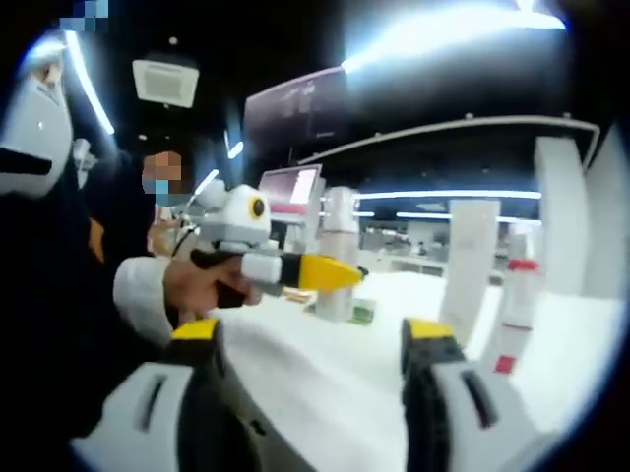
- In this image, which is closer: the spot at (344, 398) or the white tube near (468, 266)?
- The spot at (344, 398).
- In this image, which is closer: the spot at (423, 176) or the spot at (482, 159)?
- The spot at (482, 159).
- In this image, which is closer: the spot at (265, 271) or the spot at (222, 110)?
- The spot at (265, 271).
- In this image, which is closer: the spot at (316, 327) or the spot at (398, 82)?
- The spot at (316, 327).
